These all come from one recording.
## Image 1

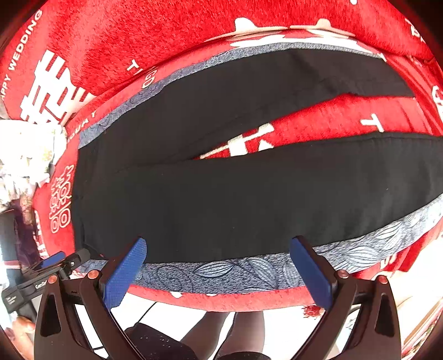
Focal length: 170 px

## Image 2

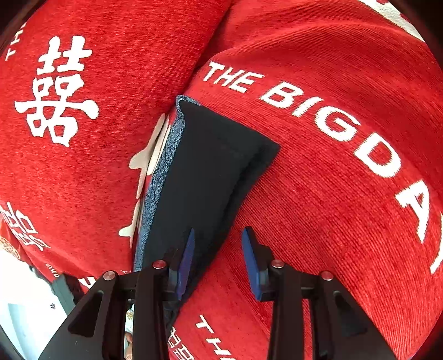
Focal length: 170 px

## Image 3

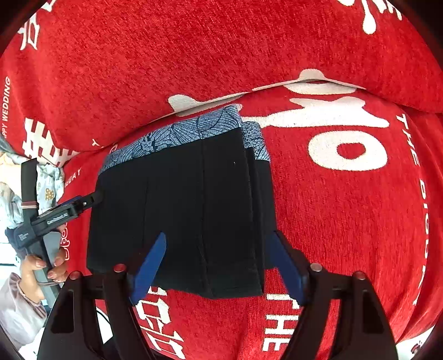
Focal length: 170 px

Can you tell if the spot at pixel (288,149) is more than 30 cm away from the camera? no
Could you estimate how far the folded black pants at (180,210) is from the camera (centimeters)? about 16 cm
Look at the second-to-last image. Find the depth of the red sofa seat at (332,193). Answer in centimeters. about 9 cm
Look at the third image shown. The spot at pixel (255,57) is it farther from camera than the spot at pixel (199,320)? no
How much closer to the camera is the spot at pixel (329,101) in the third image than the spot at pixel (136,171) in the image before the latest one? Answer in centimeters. 11 cm
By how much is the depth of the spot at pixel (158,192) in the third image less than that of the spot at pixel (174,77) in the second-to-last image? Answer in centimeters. 3 cm
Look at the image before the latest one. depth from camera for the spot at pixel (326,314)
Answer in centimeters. about 5 cm
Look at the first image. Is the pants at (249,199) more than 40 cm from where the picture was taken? no
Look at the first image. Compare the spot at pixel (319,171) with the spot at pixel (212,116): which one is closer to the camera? the spot at pixel (319,171)
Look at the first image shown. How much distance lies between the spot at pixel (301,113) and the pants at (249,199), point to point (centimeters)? about 11 cm
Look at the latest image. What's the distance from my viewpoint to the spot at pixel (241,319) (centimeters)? about 16 cm
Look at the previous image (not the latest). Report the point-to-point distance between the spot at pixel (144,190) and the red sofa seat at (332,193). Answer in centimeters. about 34 cm
